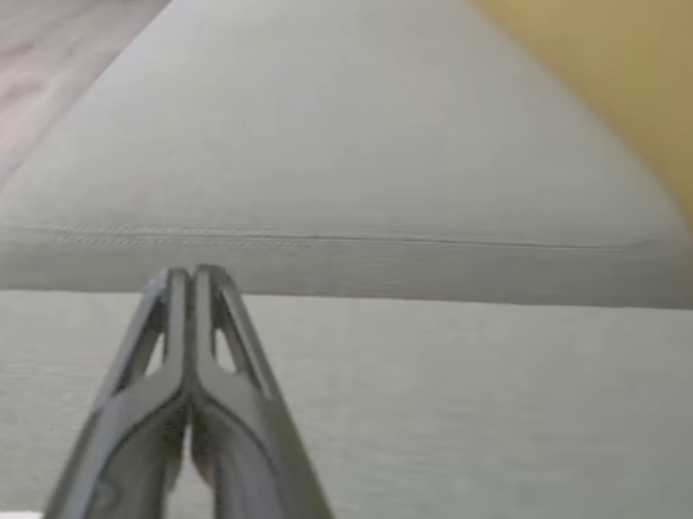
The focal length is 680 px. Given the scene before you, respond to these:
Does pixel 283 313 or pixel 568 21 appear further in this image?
pixel 568 21

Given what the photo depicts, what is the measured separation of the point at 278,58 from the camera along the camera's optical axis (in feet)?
2.411

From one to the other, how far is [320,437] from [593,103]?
62.7 cm

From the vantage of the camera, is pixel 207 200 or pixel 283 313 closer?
pixel 283 313

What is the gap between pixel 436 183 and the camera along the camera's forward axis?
0.527m

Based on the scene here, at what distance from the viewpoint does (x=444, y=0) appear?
1105 millimetres

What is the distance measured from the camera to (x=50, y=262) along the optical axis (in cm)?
48.0

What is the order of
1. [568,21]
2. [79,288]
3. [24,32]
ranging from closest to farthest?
[79,288], [568,21], [24,32]

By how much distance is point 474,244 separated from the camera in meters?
0.501

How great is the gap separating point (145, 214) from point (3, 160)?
1.069m

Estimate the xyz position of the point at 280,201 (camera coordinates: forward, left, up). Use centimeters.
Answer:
(50.4, 4.9, 4.3)

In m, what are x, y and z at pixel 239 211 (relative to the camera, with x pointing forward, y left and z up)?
(0.498, 0.078, 0.035)

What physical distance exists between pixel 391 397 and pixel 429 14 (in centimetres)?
81.4

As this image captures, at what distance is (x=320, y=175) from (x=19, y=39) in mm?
2244

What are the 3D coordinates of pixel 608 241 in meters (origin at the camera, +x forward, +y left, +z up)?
(0.522, -0.175, 0.013)

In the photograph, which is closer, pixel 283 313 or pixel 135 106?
pixel 283 313

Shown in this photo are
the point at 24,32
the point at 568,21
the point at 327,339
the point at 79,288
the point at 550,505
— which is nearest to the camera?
the point at 550,505

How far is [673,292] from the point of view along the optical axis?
0.534m

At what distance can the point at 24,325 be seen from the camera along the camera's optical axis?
31.1cm

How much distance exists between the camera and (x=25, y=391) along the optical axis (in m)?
0.265

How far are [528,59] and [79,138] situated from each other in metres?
0.520

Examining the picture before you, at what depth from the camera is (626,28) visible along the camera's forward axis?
0.727 meters

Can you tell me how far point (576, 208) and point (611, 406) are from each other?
0.838ft
